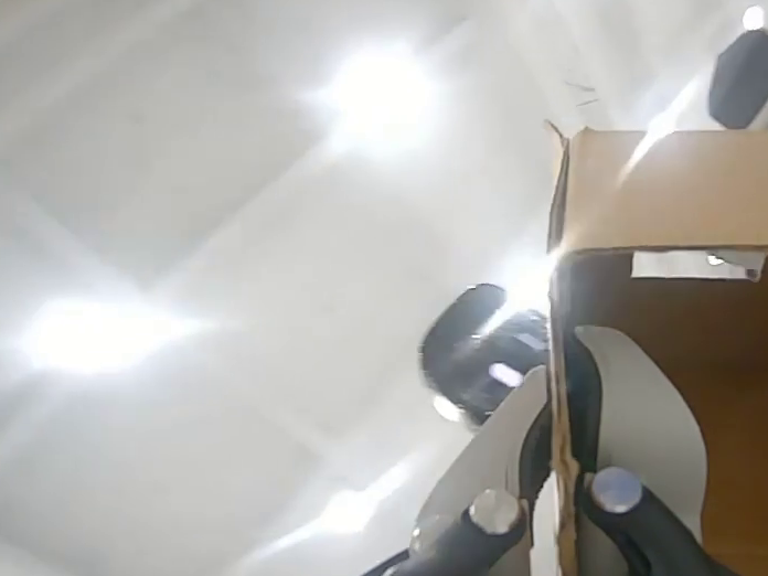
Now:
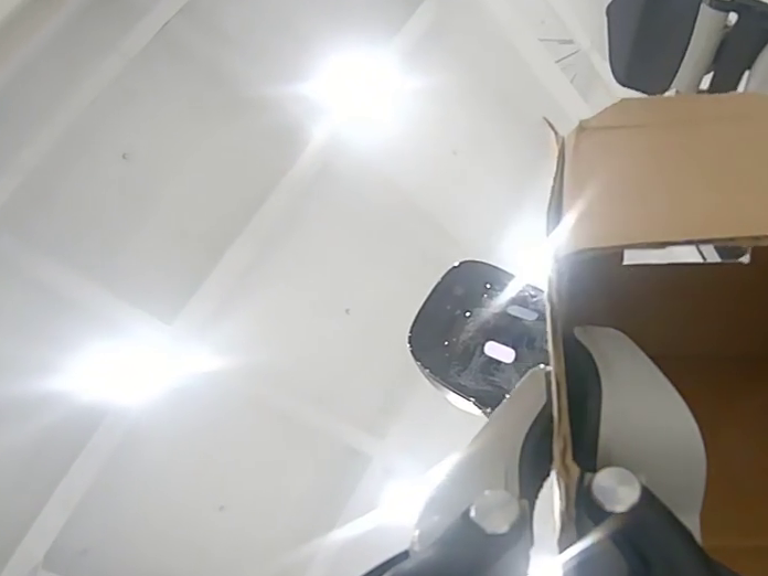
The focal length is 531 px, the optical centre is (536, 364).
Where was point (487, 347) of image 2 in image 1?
[494, 368]
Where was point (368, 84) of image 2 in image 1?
[390, 94]
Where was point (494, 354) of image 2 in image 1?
[501, 377]
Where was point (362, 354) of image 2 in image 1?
[337, 355]
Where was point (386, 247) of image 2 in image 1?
[380, 254]
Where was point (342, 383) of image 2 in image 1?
[312, 380]
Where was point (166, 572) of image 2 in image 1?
[92, 545]
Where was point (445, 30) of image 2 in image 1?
[474, 57]
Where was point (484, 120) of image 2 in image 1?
[497, 149]
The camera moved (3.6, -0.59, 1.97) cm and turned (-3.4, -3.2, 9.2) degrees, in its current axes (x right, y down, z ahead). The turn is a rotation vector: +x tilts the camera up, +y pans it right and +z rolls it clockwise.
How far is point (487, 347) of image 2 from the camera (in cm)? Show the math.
In image 1: (494, 368)
Lens distortion: small
Without the rotation = (494, 368) rotated by (3.4, 3.2, -9.2) degrees = (522, 341)
Disparity in x = 522 - 487 = 35 px
Pixels from centre = 522 - 536 = -14 px
Depth = (focal length · move right - pixels from centre · move ahead) / disparity = (531 · 3.6 - (-14) · 1.97) / 35 = (1911.6 - (-27.58)) / 35 = 1939.18 / 35 = 55.4 cm
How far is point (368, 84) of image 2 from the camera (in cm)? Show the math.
In image 1: (390, 94)
Lens distortion: small
Without the rotation = (390, 94) rotated by (3.4, 3.2, -9.2) degrees = (373, 83)
Disparity in x = 373 - 368 = 5 px, too small to triangulate
Estimated depth ≈ 376.5 cm
